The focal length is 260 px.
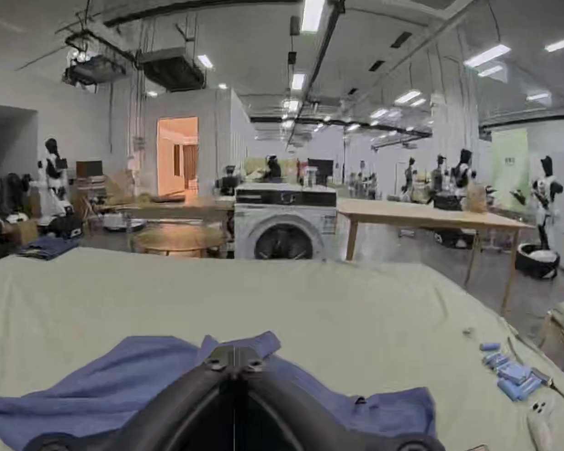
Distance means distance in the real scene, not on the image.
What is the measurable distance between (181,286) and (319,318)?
0.430 metres

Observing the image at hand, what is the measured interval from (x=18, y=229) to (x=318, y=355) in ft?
11.033

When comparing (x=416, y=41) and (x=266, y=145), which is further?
(x=266, y=145)

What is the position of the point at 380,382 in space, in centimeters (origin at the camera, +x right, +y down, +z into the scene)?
(19.5, 28.4, 40.9)

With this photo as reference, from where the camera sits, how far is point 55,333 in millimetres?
398

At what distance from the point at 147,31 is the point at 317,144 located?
5825mm

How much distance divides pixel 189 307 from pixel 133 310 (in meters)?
0.153

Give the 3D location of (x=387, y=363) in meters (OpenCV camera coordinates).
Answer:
(0.228, 0.275, 0.463)

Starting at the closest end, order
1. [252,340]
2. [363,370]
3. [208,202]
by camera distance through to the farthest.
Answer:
1. [363,370]
2. [252,340]
3. [208,202]

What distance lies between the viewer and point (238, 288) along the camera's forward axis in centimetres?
78.2

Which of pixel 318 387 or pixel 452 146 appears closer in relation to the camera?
pixel 318 387

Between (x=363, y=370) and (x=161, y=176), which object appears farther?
(x=161, y=176)

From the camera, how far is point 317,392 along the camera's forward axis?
36.5 cm

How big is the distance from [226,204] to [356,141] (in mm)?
7348

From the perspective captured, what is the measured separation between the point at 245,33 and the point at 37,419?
829.0cm

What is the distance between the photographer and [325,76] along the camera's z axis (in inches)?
308.13

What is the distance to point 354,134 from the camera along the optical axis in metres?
7.913

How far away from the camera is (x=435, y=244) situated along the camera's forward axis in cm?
386.6

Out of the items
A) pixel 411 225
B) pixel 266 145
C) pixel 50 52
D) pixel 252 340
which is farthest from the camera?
pixel 266 145

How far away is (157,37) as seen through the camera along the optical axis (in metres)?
5.414

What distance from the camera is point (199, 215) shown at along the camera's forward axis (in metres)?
1.557

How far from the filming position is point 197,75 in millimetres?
5189

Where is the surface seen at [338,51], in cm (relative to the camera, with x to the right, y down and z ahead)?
(204.6, -550.5, 709.5)
